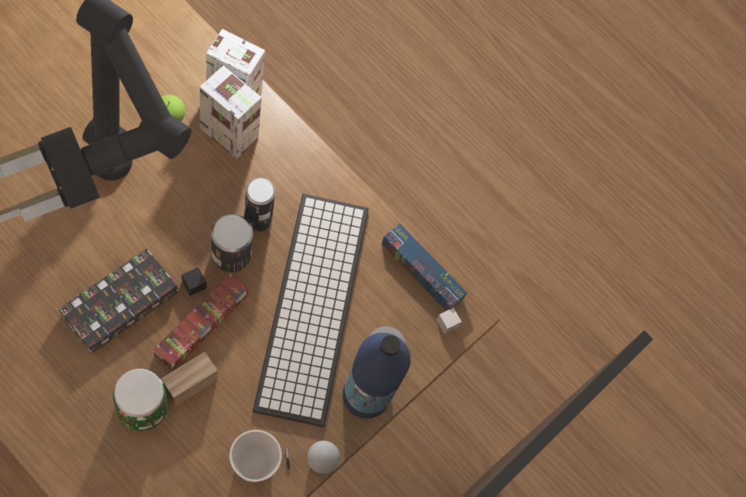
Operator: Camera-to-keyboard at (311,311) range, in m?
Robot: It's 2.14m away.
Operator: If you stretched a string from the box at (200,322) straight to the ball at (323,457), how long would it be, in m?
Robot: About 0.33m.
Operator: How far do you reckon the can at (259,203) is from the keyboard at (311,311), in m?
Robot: Estimated: 0.22m.
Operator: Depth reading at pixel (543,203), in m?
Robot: Somewhere near 3.16m.
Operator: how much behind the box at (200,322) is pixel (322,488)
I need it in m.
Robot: Pixel (322,488) sits 0.72m further back.
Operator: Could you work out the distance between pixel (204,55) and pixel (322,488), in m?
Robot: ~1.09m
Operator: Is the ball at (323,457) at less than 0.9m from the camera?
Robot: nope
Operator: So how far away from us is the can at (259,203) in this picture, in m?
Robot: Maybe 2.08m.
